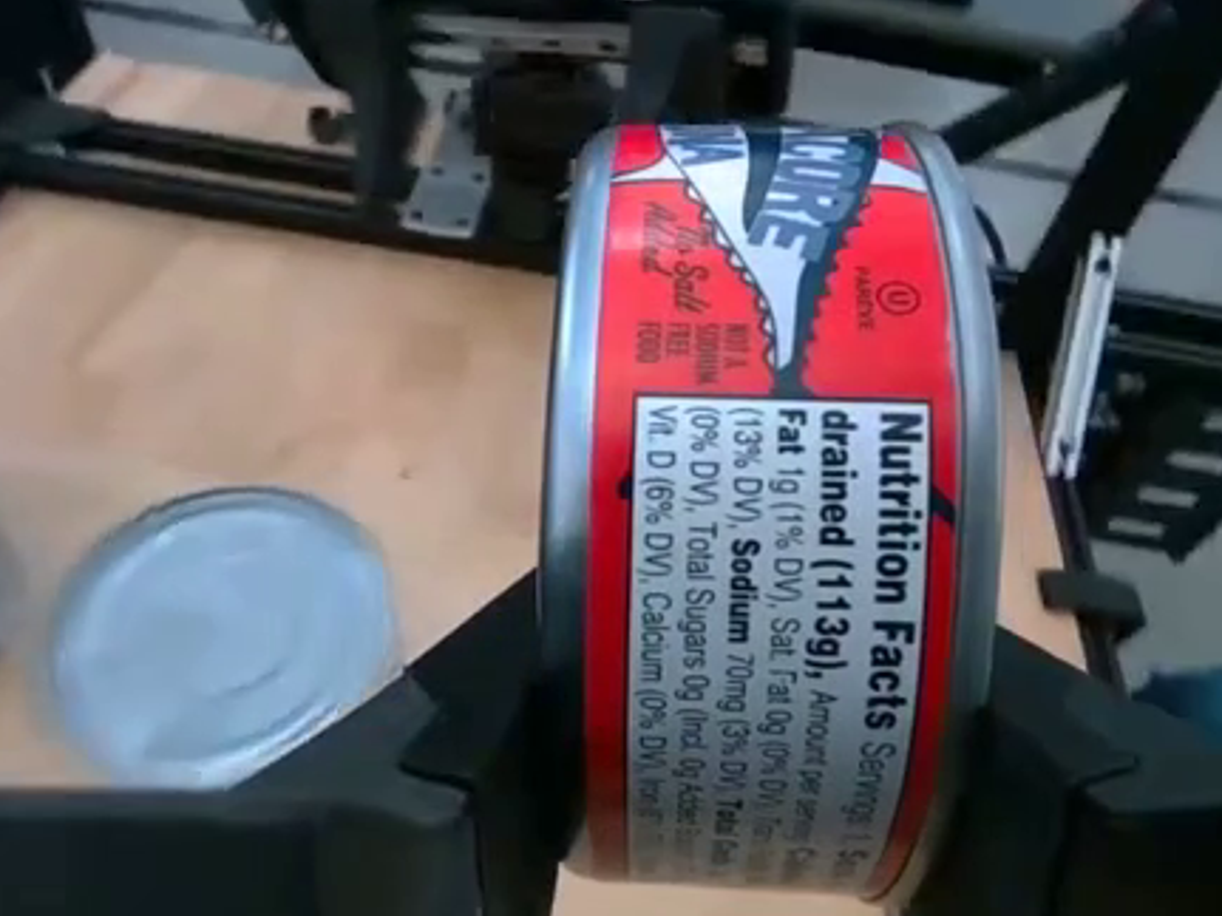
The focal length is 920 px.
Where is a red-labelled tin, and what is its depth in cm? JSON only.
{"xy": [769, 531], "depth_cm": 7.3}
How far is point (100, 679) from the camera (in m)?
0.225
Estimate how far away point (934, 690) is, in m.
0.075
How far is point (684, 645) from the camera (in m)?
0.075
